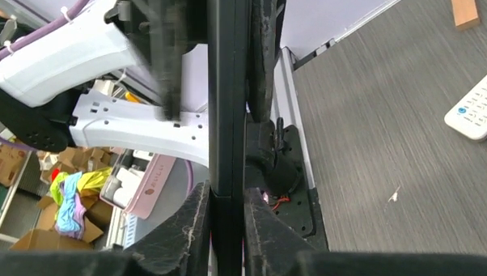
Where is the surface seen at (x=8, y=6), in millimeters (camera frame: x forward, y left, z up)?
(608, 413, 230)

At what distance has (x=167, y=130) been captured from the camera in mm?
446

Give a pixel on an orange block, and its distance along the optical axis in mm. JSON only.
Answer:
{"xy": [465, 4], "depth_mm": 475}

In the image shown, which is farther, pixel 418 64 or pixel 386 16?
pixel 386 16

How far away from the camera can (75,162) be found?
2.798 meters

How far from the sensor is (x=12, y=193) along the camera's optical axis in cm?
310.0

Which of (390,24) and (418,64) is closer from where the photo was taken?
(418,64)

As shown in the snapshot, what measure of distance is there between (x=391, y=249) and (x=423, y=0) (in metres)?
0.383

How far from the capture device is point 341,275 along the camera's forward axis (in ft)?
0.106

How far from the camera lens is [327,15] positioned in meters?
0.686

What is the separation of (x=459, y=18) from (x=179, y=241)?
1.719ft

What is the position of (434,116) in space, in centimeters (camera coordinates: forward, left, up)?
(44.3, -23.9, 2.6)

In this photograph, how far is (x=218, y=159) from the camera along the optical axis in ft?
0.371

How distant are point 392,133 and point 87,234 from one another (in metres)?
2.457

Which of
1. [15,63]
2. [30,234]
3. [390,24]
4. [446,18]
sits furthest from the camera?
[30,234]

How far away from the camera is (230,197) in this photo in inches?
4.61

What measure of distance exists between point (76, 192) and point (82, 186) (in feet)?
0.239

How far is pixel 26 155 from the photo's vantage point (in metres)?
3.353
